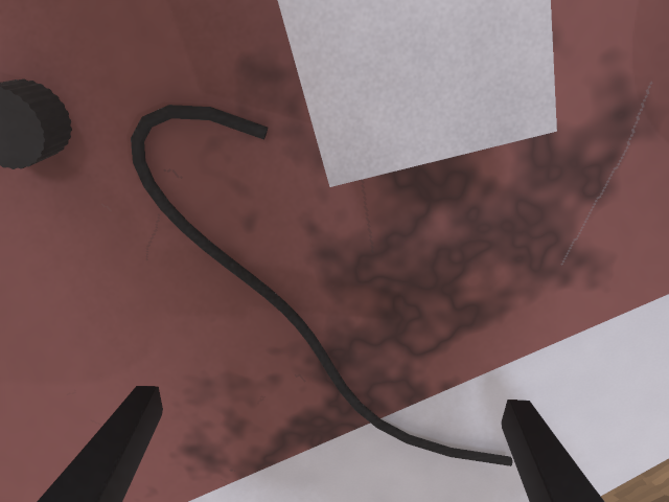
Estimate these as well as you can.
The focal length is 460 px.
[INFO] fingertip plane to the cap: 3.1 cm
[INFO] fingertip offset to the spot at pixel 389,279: Right 1.8 cm, then up 1.3 cm, then forward 4.4 cm
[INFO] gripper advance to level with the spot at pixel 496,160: 4.5 cm
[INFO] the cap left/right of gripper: Left
